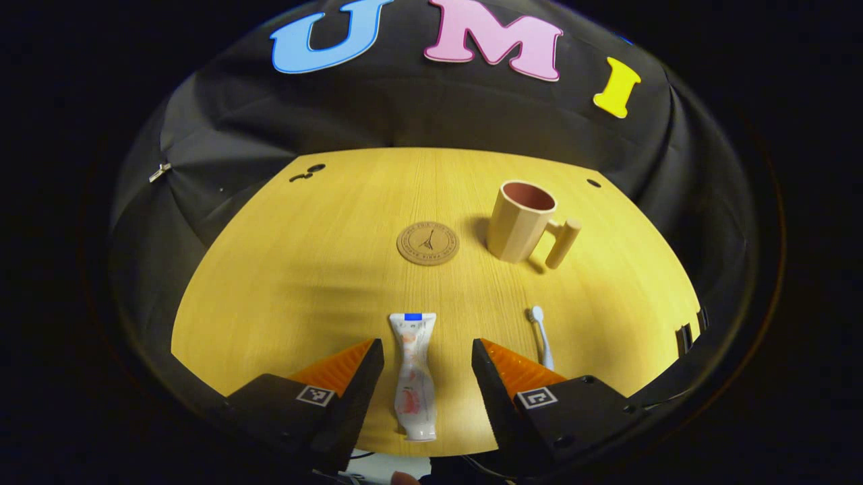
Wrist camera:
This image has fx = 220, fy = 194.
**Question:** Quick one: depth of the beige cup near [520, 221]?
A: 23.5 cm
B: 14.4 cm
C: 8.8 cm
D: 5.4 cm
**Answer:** A: 23.5 cm

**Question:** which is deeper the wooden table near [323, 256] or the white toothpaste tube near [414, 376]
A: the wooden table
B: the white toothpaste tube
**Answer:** A: the wooden table

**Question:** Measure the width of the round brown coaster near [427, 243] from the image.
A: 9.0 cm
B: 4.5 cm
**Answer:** A: 9.0 cm

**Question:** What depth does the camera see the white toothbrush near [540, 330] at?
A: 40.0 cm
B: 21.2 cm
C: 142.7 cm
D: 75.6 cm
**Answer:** B: 21.2 cm

